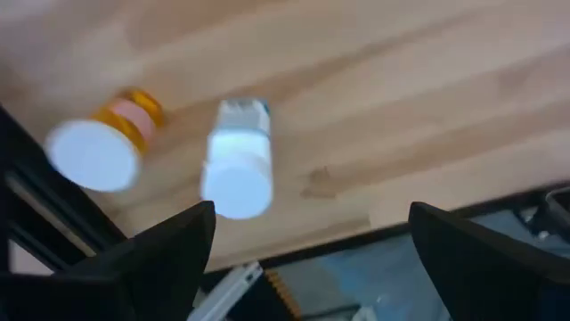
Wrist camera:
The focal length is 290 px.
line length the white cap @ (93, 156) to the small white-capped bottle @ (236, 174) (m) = 0.081
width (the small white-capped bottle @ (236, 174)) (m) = 0.036
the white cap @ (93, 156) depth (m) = 0.158
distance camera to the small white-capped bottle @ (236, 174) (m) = 0.152
